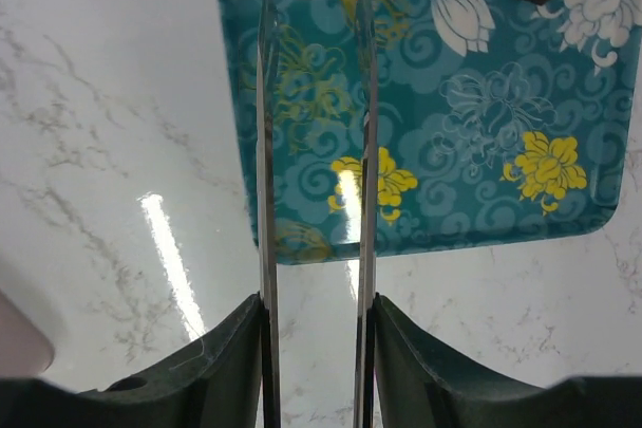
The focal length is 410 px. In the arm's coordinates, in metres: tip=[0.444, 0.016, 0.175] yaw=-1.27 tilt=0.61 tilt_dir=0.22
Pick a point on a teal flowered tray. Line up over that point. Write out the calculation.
Teal flowered tray: at (506, 92)
Going straight down, the gripper lands at: (306, 220)
Gap right in the image ≈ 0.137 m
Gap up in the image ≈ 0.087 m
Image right, in the arm's axes = (cos(yaw), sin(yaw)) = (cos(-1.27), sin(-1.27)) = (0.296, -0.955)
Image up, in the arm's axes = (-sin(yaw), cos(yaw)) = (0.955, 0.296)
Move = gap right × image right + gap up × image up = 0.137 × (0.296, -0.955) + 0.087 × (0.955, 0.296) = (0.124, -0.105) m
Goal = tip + move = (0.444, 0.016) + (0.124, -0.105) = (0.568, -0.089) m
Distance to move = √(0.124² + (-0.105)²) = 0.162 m
Already lined up (within 0.02 m)? 0.162 ≥ 0.02, so no
